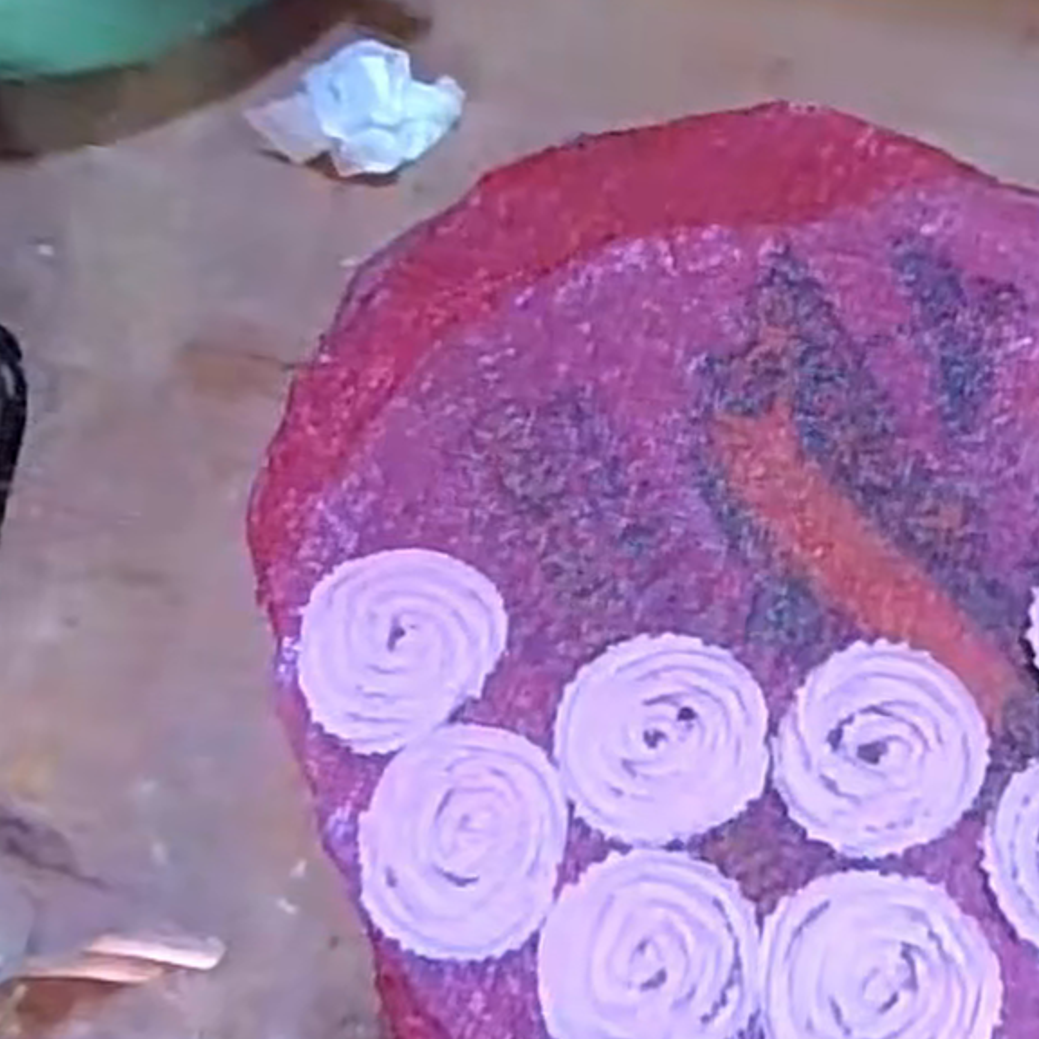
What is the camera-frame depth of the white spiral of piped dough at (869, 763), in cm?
50.5
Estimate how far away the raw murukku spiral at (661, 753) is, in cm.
51.1
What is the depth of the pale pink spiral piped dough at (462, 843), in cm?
49.7
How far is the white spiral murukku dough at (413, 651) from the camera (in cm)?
52.3
